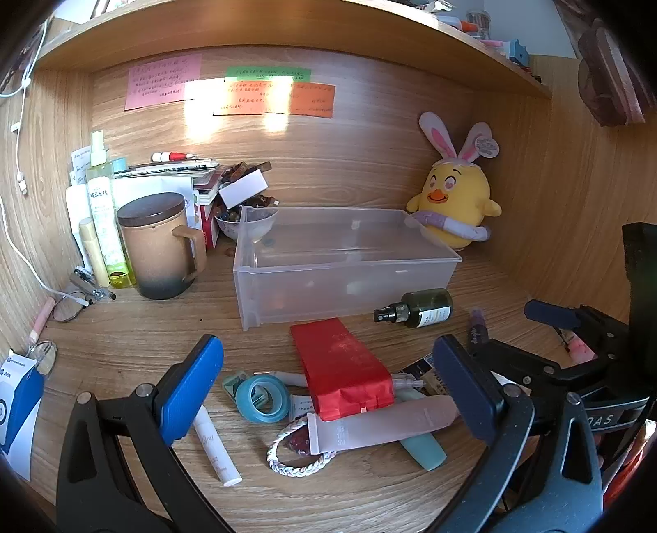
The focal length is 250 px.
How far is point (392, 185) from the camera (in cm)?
50.1
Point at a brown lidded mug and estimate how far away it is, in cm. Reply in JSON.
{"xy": [160, 246], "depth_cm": 23.0}
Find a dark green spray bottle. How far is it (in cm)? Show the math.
Location: (423, 308)
Edge pixels: (410, 292), (416, 328)
Size in the image = sqrt((416 - 410)^2 + (328 - 292)^2) = 36 px
Physical size: about 4.0 cm
Depth = focal length * physical size / size in the image = 250 * 4.0 / 36 = 27.8 cm
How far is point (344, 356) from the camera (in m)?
0.191
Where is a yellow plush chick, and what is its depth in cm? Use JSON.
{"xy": [452, 197], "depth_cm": 39.6}
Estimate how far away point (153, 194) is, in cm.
25.9
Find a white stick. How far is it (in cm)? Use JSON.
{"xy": [216, 447], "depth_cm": 13.2}
